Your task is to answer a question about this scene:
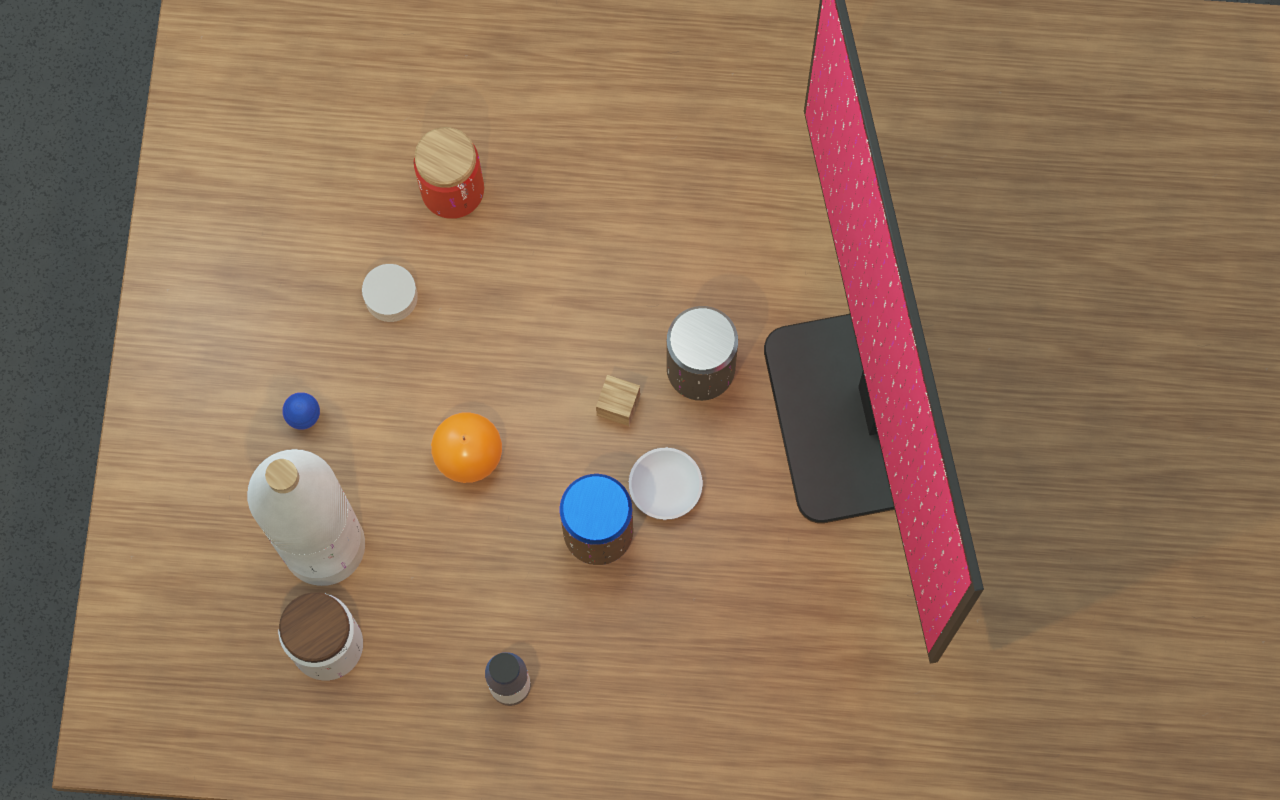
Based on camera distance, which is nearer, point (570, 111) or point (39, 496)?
point (570, 111)

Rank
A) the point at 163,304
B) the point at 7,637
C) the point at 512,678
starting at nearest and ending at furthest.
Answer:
the point at 512,678 < the point at 163,304 < the point at 7,637

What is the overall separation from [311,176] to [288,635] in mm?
542

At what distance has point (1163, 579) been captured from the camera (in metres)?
2.647

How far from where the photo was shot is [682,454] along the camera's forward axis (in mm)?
2669

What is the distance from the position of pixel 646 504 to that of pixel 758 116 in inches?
18.08

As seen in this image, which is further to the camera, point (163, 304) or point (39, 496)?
point (39, 496)

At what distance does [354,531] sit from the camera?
2573 millimetres

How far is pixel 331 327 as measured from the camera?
2728 mm

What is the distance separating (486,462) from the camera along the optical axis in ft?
8.628

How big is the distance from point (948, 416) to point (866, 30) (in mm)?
453

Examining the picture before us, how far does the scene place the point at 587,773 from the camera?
102.23 inches

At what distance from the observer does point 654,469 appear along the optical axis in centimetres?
267.8

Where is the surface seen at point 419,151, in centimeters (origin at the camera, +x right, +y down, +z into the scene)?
(-23.3, -26.3, 266.6)

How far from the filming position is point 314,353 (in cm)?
272.0

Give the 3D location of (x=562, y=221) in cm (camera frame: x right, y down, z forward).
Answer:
(-8.5, -19.5, 275.8)

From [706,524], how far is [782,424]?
0.134 m

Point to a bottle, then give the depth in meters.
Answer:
(306, 517), 2.412 meters
